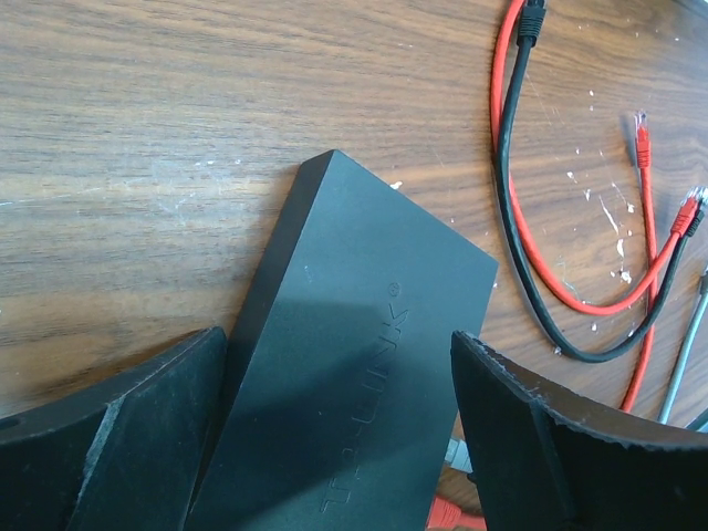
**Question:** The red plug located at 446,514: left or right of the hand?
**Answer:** Right, as far as I can tell.

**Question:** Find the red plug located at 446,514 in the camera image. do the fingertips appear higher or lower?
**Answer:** The fingertips are higher in the camera image.

